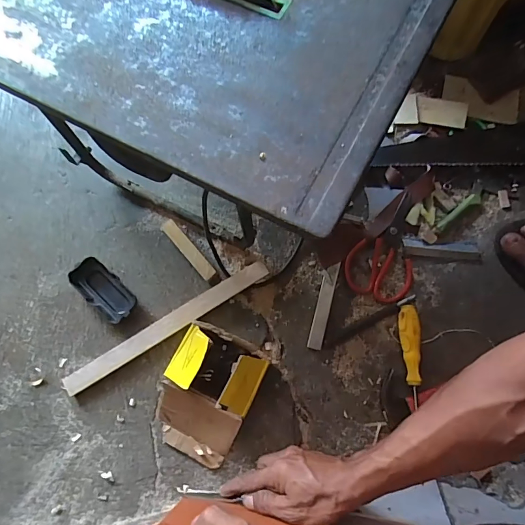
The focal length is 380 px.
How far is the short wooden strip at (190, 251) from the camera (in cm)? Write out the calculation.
Endpoints: (164, 221), (216, 282)
Actual span: about 12.1 cm
Span in pixels = sqrt((216 - 164)^2 + (282 - 221)^2) = 80 px
Distance from the camera = focal length * actual span / span in pixels = 380 * 12.1 / 80 = 57.5 cm
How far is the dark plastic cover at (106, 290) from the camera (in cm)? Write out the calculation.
Endpoints: (79, 263), (127, 317)
Actual span: about 10.7 cm
Span in pixels = sqrt((127 - 79)^2 + (317 - 263)^2) = 72 px
Distance from the camera = focal length * actual span / span in pixels = 380 * 10.7 / 72 = 56.5 cm
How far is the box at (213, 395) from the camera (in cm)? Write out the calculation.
Endpoints: (235, 338), (180, 452)
Actual span: about 16.7 cm
Span in pixels = sqrt((235 - 180)^2 + (452 - 338)^2) = 127 px
Distance from the camera = focal length * actual span / span in pixels = 380 * 16.7 / 127 = 50.0 cm
